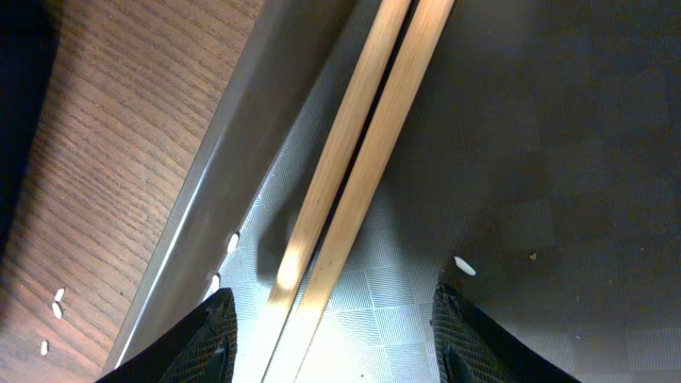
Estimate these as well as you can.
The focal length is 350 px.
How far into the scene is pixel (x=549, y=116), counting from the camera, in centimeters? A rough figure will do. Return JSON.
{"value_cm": 8}
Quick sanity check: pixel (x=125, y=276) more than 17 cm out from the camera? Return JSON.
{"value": false}
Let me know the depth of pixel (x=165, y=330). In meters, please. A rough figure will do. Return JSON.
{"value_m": 0.13}
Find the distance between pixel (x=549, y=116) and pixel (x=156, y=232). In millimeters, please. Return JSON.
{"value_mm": 123}
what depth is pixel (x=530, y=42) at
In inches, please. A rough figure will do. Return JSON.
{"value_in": 3}
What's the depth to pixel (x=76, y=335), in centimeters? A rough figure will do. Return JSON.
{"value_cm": 14}
